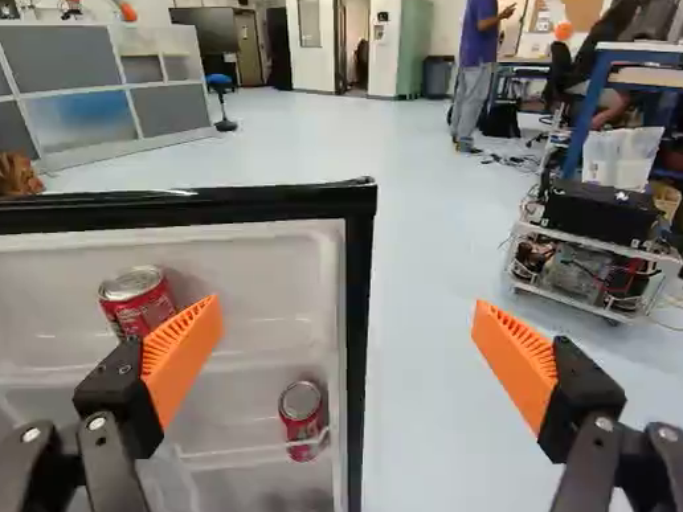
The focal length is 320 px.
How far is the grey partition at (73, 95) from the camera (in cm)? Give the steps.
Real span ≈ 125.9 cm
Edges: (73, 24), (73, 164)
Apparent span = 164 - 24 = 140 px
Distance from the camera = focal length · real span / apparent span = 320 · 125.9 / 140 = 287.8 cm
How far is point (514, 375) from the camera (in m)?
0.139
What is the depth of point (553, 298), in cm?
129.9
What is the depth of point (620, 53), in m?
1.521
